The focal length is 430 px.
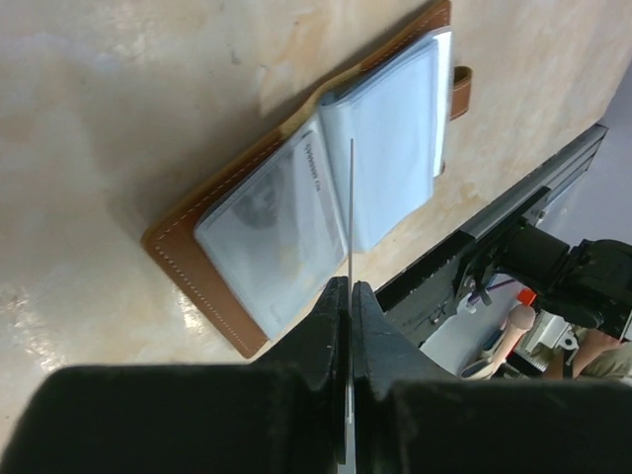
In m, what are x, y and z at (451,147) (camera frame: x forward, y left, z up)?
(0.266, -0.087, 0.057)

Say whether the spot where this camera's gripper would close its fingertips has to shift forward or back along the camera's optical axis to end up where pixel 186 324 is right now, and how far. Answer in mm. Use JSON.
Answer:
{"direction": "forward", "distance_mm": 27}

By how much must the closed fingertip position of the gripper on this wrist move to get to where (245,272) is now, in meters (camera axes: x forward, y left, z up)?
(0.017, 0.038, 0.006)

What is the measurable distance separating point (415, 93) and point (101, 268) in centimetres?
13.5

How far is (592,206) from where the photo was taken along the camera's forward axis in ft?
2.234

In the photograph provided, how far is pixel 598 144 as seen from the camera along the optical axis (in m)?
0.635

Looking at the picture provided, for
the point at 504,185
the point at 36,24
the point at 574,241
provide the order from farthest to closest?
the point at 574,241
the point at 504,185
the point at 36,24

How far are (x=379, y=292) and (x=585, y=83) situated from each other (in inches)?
12.09

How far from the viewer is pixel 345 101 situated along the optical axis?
15.5 centimetres

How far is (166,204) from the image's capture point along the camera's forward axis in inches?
5.47

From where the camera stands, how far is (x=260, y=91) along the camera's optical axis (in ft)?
0.464

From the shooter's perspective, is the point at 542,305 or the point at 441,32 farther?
the point at 542,305

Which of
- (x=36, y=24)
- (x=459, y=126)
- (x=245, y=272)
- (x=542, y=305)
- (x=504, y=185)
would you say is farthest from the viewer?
(x=542, y=305)

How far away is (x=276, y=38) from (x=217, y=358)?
143mm

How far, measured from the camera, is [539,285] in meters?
0.428

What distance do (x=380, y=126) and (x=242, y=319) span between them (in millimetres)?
100

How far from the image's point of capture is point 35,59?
0.316ft

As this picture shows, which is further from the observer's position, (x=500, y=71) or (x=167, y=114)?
(x=500, y=71)

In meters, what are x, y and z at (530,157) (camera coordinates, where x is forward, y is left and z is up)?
(0.406, -0.213, 0.079)

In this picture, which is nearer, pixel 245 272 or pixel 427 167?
pixel 245 272

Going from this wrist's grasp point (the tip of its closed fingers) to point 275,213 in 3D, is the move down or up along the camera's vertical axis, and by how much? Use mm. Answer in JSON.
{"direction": "up", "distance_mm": 28}

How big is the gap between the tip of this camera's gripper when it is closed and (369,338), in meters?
0.058

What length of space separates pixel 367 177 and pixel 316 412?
0.154 meters

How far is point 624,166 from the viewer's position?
2.034 ft

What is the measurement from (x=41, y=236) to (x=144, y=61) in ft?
0.175

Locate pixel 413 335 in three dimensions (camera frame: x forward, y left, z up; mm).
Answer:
(412, -96, -96)

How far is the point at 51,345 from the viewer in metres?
0.137
